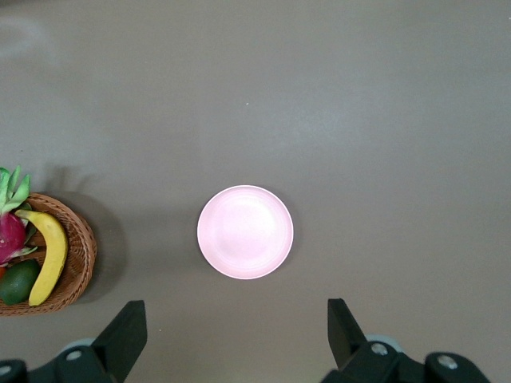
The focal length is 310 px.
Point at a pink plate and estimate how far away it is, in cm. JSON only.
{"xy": [245, 223], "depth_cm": 65.3}
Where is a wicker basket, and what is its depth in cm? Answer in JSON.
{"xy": [77, 273], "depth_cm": 65.6}
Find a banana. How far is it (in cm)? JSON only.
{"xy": [45, 223], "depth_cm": 60.2}
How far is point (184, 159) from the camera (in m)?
0.651
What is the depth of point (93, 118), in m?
0.645
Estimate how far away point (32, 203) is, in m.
0.604
